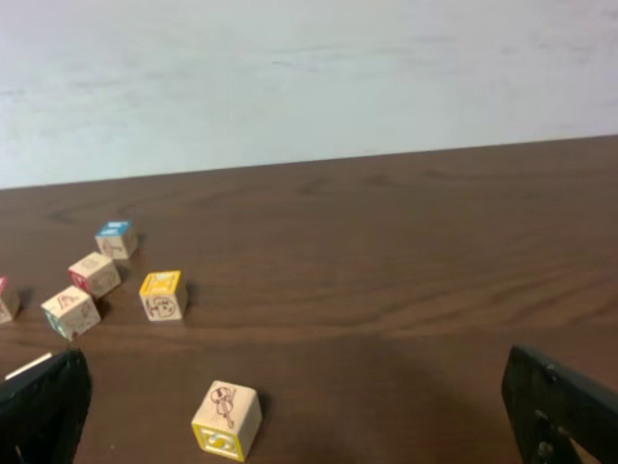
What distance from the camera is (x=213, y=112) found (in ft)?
1.84

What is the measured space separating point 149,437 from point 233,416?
0.07m

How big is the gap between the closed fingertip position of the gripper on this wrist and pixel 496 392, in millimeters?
233

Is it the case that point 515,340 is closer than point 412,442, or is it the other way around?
point 412,442

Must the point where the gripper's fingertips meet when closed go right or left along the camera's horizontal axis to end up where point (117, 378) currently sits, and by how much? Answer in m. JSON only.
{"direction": "left", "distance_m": 0.138}

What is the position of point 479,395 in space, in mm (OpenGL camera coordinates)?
(111, -106, -277)

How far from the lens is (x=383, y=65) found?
538 mm

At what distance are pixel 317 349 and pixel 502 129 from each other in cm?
44.7

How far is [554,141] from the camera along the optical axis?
1.981 feet

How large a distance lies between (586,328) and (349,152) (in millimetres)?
368

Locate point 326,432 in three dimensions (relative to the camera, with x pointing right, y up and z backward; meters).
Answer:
(0.011, -0.125, -0.261)

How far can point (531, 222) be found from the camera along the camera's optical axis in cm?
44.0

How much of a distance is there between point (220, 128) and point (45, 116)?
0.24 metres

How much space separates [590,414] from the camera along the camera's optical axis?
7.1 centimetres

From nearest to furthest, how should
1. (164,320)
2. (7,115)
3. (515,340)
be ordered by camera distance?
1. (515,340)
2. (164,320)
3. (7,115)

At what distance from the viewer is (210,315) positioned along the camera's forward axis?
14.01 inches

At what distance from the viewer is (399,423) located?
26.3 cm

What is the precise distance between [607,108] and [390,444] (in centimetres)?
57.0

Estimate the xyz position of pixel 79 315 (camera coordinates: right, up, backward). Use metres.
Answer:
(-0.191, -0.069, -0.336)

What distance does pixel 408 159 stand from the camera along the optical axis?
592mm

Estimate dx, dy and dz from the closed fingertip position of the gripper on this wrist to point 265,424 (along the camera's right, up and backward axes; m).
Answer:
(-0.023, -0.089, -0.173)

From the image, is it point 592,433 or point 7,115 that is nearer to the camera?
point 592,433

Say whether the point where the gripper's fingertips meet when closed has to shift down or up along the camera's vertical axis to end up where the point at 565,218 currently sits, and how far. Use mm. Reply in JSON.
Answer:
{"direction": "up", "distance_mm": 48}

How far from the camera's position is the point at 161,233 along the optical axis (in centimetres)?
47.1

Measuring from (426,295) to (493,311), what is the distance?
52 mm

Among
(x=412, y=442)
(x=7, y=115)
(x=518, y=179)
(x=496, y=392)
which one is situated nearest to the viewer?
(x=412, y=442)
